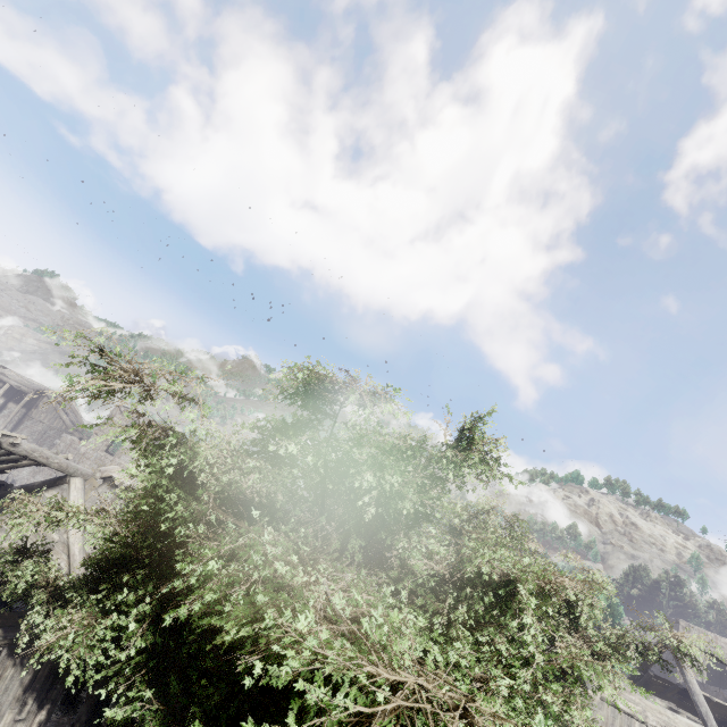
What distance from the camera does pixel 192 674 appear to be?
4.05m

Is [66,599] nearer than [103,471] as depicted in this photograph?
Yes

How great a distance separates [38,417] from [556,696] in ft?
175

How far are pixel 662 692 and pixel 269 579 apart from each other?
2883cm

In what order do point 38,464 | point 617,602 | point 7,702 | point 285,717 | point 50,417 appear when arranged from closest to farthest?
1. point 285,717
2. point 7,702
3. point 38,464
4. point 617,602
5. point 50,417

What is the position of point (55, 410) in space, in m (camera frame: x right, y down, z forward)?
(-35.02, 5.35, 41.28)

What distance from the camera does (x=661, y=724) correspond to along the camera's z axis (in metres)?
13.6

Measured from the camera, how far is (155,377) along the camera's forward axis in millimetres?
3951

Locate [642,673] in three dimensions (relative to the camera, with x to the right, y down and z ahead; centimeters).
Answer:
(1514, 1681, 1973)

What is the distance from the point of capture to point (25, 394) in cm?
4069

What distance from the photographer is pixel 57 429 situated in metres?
40.8

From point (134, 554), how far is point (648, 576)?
101m

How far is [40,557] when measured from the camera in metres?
7.96

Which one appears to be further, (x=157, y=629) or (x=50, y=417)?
(x=50, y=417)

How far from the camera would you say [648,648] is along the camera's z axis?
10180 mm

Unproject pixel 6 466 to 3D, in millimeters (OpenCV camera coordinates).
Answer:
(-13729, 3951, 13969)

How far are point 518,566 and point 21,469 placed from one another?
52.3 metres

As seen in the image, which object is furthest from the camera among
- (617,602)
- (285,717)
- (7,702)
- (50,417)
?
(50,417)

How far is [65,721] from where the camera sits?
38.4ft

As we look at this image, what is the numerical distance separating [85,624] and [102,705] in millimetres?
11032

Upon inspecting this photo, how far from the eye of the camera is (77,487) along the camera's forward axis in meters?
13.5

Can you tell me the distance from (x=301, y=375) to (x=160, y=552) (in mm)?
6601

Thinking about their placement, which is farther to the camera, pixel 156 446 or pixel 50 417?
pixel 50 417
